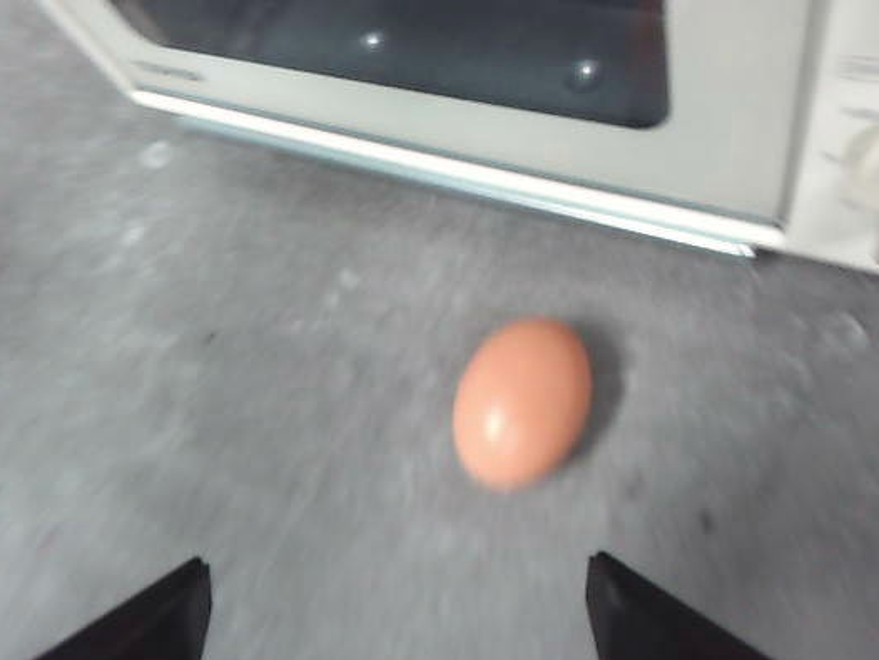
From this photo, how wide is the egg at (523, 400)? Tell me briefly.
Answer: It measures about 44 mm.
In this picture, how far from the camera is the egg at (523, 400)? Tell me briefly.
Answer: The egg at (523, 400) sits about 242 mm away.
